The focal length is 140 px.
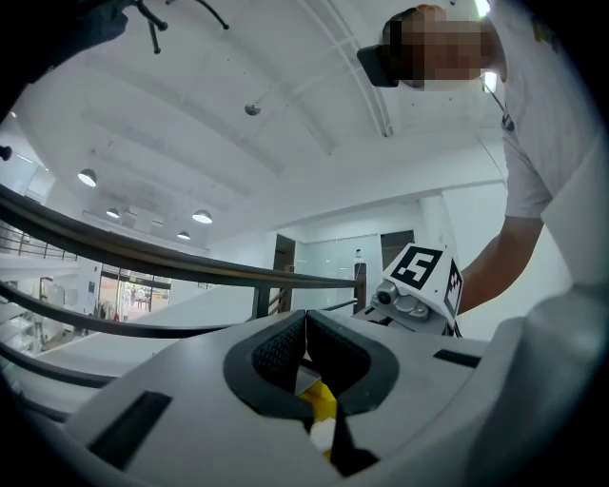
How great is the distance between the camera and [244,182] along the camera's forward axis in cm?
427.5

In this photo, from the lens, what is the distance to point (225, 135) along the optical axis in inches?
104.59

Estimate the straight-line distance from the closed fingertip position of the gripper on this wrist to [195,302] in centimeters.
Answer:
214.5

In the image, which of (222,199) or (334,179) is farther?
(222,199)

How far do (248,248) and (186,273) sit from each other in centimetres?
434.9

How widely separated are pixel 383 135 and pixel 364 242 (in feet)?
9.62

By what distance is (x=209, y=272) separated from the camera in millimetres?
406

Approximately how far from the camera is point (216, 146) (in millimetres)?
2929

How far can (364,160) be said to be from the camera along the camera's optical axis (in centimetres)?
256.4

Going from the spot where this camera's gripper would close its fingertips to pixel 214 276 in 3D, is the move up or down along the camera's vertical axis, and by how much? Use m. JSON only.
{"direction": "down", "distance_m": 0.058}

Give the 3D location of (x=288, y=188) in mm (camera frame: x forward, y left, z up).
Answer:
(3651, 456, 1427)

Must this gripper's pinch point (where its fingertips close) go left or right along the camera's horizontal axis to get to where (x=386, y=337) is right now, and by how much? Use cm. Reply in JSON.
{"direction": "right", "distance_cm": 3.3}

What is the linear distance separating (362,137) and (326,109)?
1.01m

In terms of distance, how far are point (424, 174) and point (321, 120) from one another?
2.26 m

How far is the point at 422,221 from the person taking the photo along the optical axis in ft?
11.18

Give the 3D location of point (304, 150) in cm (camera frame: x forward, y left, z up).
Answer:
(325.2, 2.7, 231.3)

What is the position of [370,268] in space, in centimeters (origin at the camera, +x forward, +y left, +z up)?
(402.0, -191.6, -77.7)

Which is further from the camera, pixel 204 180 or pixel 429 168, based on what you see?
pixel 204 180

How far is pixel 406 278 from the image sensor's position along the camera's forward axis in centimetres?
14.1

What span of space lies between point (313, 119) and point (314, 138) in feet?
1.33

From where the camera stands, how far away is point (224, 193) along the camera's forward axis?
4553mm

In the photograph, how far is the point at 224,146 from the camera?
2968 mm

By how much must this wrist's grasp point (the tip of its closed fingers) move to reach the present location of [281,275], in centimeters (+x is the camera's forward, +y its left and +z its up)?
(55.9, 12.6, -10.3)

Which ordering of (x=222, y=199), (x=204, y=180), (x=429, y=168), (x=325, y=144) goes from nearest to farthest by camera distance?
(x=429, y=168) < (x=325, y=144) < (x=204, y=180) < (x=222, y=199)

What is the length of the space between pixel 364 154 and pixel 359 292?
8.809 ft

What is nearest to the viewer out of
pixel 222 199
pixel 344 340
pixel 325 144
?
pixel 344 340

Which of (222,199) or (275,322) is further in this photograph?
(222,199)
